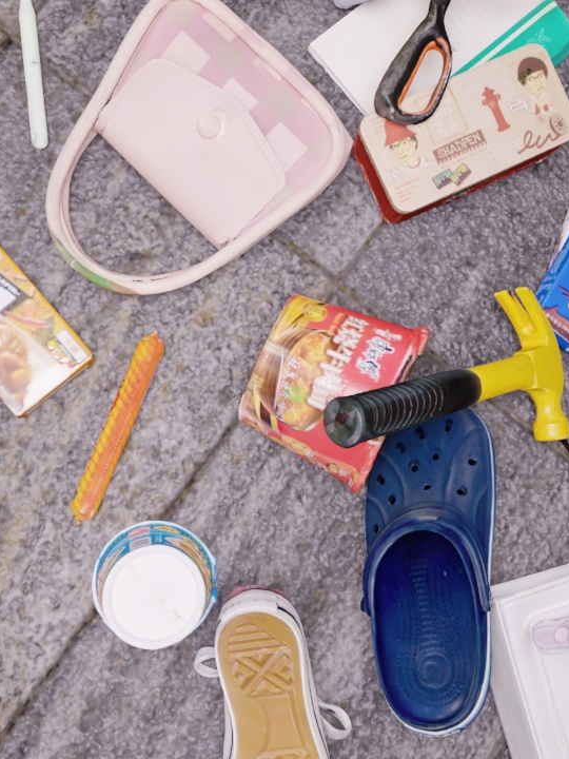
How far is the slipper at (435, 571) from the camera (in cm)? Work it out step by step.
Edge pixels: (438, 418), (425, 735)
Actual size across the view ≈ 23.7 cm
Size in the image = √((438 − 425)² + (735 − 418)²) = 317 px
Focal length ≈ 970 px
Depth = focal length × actual size / size in the image = 970 × 23.7 / 317 = 72.5 cm
